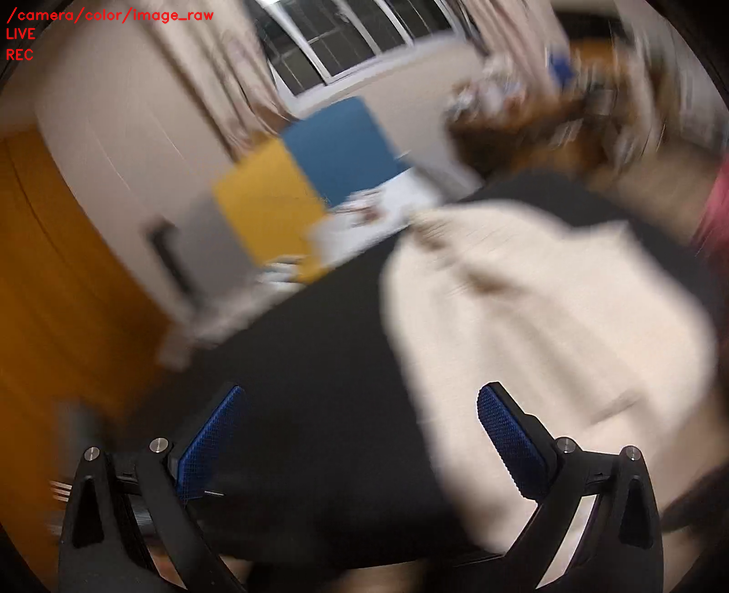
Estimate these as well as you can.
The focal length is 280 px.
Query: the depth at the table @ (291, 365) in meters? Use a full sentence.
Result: From the lens, the table @ (291, 365) is about 0.440 m away.
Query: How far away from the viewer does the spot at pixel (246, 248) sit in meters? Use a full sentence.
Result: Looking through the camera, the spot at pixel (246, 248) is about 1.173 m away.
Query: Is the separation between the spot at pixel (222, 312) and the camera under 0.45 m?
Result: no
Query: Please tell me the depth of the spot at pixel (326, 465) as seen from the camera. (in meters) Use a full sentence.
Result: The camera is separated from the spot at pixel (326, 465) by 0.273 m.
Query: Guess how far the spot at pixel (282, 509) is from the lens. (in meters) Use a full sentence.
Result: The spot at pixel (282, 509) appears at a camera distance of 0.249 m.
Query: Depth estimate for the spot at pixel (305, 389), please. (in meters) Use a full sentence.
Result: Looking through the camera, the spot at pixel (305, 389) is about 0.380 m away.
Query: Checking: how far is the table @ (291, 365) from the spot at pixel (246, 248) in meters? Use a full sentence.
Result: The vector from the table @ (291, 365) to the spot at pixel (246, 248) has a length of 0.904 m.
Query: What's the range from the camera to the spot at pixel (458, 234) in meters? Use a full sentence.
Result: The spot at pixel (458, 234) sits 0.405 m from the camera.
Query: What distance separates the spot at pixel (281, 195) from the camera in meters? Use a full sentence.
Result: In camera coordinates, the spot at pixel (281, 195) has a depth of 1.090 m.
